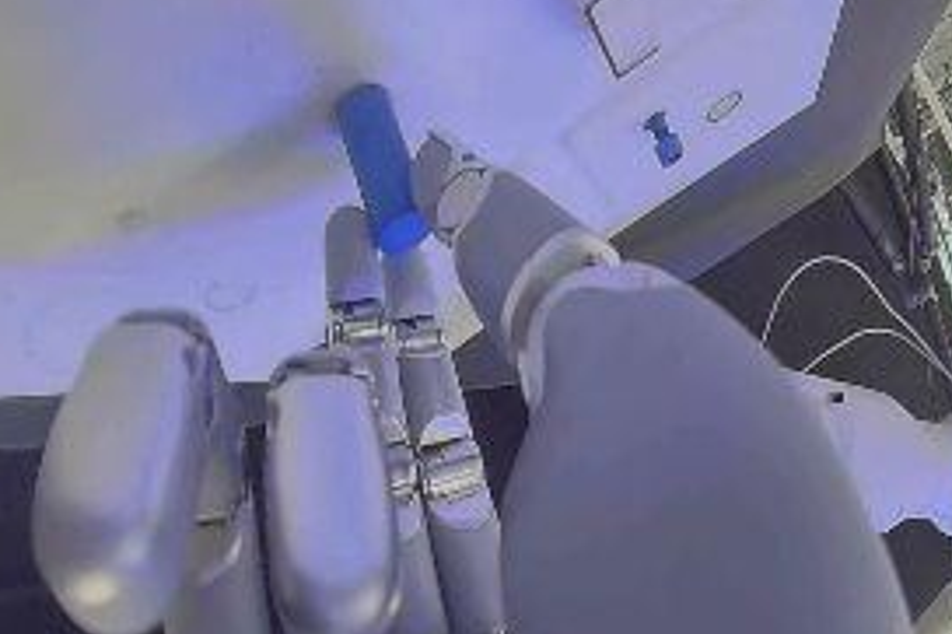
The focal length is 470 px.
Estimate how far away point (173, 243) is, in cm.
14.4
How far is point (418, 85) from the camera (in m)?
0.147
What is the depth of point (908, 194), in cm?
60.4
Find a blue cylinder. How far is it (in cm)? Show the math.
Location: (365, 117)
Edge pixels: (357, 86), (407, 250)
Apparent span = sqrt((407 - 357)^2 + (250 - 86)^2) = 171 px
Actual span: about 4.6 cm
Distance from the camera = focal length * actual span / apparent span = 470 * 4.6 / 171 = 12.6 cm
